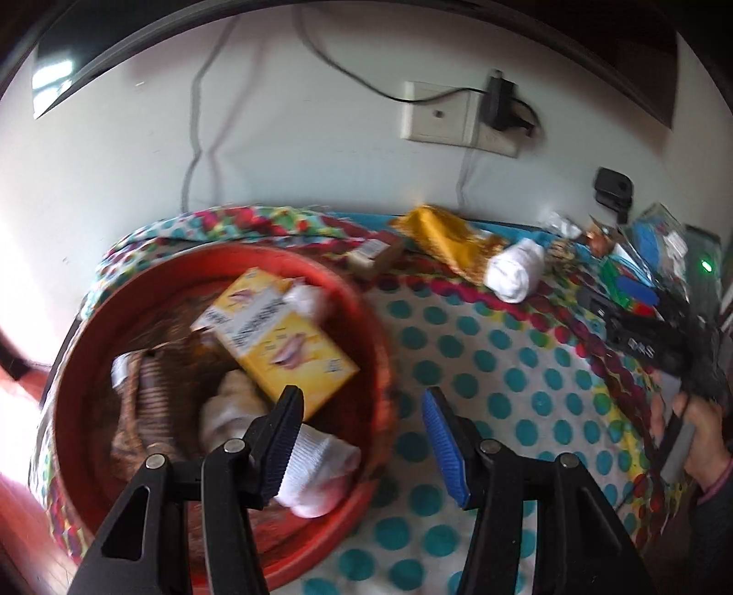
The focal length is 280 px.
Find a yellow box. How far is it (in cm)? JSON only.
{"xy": [280, 341], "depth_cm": 17.9}
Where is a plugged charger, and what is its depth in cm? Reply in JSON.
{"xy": [500, 99], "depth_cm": 23.0}
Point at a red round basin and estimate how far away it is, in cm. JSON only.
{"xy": [371, 321], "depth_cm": 21.4}
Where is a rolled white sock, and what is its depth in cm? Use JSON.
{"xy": [516, 270], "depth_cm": 25.0}
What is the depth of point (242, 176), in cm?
33.8
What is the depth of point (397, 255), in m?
0.32
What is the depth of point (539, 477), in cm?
6.1
